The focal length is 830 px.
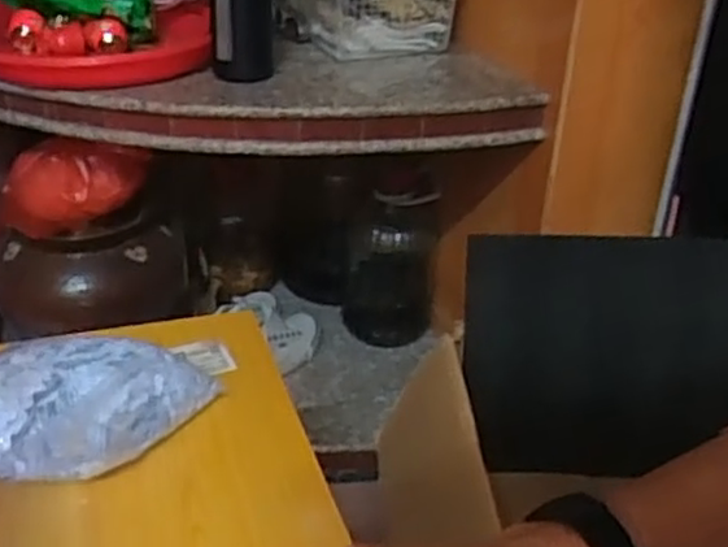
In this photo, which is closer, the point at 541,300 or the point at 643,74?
the point at 541,300

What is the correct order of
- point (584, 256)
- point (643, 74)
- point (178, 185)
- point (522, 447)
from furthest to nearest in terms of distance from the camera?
1. point (178, 185)
2. point (643, 74)
3. point (522, 447)
4. point (584, 256)

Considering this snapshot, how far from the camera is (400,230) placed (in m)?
1.38

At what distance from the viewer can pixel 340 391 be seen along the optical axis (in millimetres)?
1377

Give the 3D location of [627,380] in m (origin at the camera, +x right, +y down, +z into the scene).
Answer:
(0.261, 0.105, 0.868)

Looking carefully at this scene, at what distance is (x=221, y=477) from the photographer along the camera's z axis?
1.916 feet

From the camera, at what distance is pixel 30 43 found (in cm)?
108.2

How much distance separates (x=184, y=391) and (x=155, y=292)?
72.5 centimetres

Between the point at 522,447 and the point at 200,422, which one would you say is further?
the point at 522,447

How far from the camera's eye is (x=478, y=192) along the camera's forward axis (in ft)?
4.38

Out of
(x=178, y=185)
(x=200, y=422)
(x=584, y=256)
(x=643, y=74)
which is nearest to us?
(x=200, y=422)

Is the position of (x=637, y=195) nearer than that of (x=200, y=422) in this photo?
No

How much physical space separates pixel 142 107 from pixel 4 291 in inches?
14.93

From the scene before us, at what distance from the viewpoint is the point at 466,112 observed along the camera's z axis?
1.03m

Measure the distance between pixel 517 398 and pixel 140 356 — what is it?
1.379ft

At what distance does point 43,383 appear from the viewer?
22.49 inches

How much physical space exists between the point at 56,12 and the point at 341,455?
2.458 feet

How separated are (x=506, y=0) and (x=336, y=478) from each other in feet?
2.45

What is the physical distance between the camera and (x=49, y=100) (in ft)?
3.40

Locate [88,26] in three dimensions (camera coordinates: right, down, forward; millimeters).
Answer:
(-364, -327, 1064)

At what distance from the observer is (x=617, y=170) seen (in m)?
1.10

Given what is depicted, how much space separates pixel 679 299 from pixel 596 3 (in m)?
0.36

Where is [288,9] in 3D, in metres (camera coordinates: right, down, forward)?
(-0.117, -0.410, 1.274)
